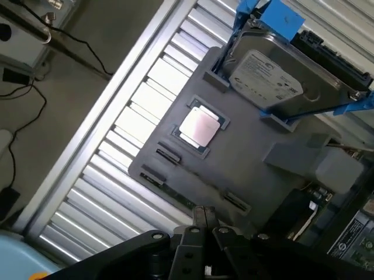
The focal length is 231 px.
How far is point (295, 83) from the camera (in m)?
0.192
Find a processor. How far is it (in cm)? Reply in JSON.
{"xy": [199, 125], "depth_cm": 29.3}
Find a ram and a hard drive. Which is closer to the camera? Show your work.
Ram: at (172, 191), depth ≈ 30.2 cm
Hard drive: at (266, 73), depth ≈ 20.6 cm
Comparison: 20.6 < 30.2
Closer to the camera: hard drive
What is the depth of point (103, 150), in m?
0.317
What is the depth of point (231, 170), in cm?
30.8
